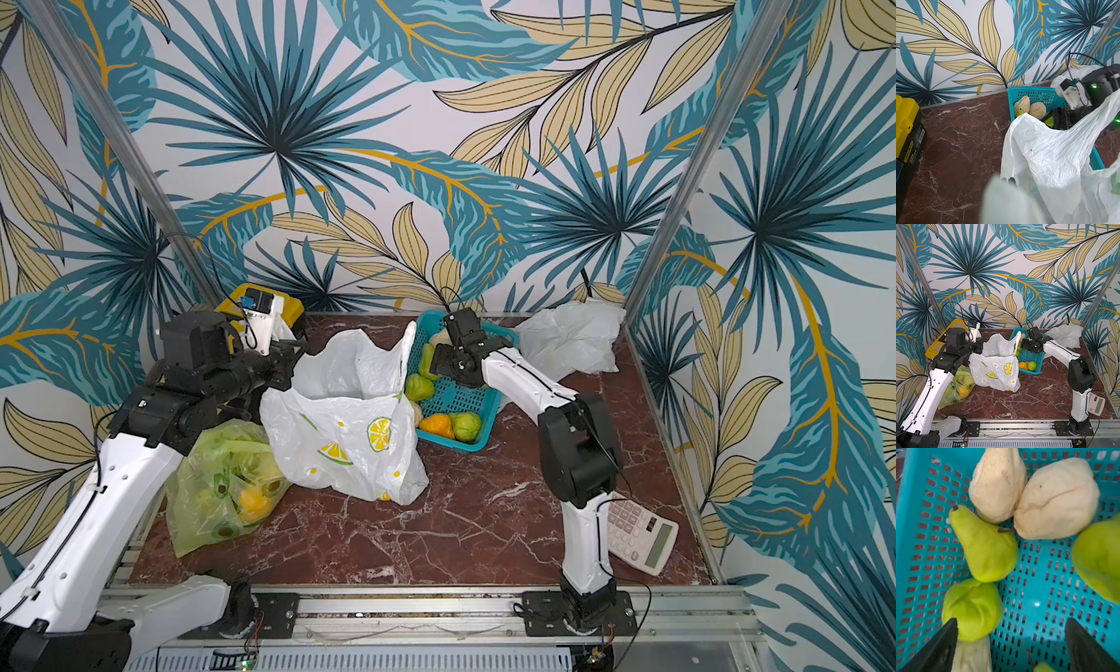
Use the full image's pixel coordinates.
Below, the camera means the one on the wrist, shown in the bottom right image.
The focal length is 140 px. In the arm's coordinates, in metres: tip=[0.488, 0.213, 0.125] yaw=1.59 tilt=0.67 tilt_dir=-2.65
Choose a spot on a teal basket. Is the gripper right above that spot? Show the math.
Teal basket: pixel (1039, 587)
Going straight down, the gripper lands at: (1036, 595)
Gap right in the picture ~ 0.004 m
Gap up in the picture ~ 0.011 m
Picture right, in the arm's axes = (cos(yaw), sin(yaw)) = (cos(1.59), sin(1.59)) = (-0.019, 1.000)
Picture up, in the arm's axes = (-sin(yaw), cos(yaw)) = (-1.000, -0.019)
Move = gap right * picture right + gap up * picture up = 0.004 * (-0.019, 1.000) + 0.011 * (-1.000, -0.019) = (-0.011, 0.004) m
Goal = tip + move = (0.488, 0.213) + (-0.011, 0.004) = (0.477, 0.217) m
Length of the move = sqrt((-0.011)**2 + 0.004**2) = 0.012 m
Lined up (within 0.02 m)? 0.012 < 0.02, so yes
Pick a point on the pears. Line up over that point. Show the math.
Pears: pixel (984, 549)
Going straight down, the gripper lands at: (1036, 595)
Gap right in the picture ~ -0.041 m
Gap up in the picture ~ 0.052 m
Picture right, in the arm's axes = (cos(yaw), sin(yaw)) = (cos(1.59), sin(1.59)) = (-0.019, 1.000)
Picture up, in the arm's axes = (-sin(yaw), cos(yaw)) = (-1.000, -0.019)
Move = gap right * picture right + gap up * picture up = -0.041 * (-0.019, 1.000) + 0.052 * (-1.000, -0.019) = (-0.051, -0.042) m
Goal = tip + move = (0.488, 0.213) + (-0.051, -0.042) = (0.437, 0.171) m
Length of the move = sqrt((-0.051)**2 + (-0.042)**2) = 0.066 m
Lined up before moving (within 0.02 m)? 0.066 >= 0.02, so no
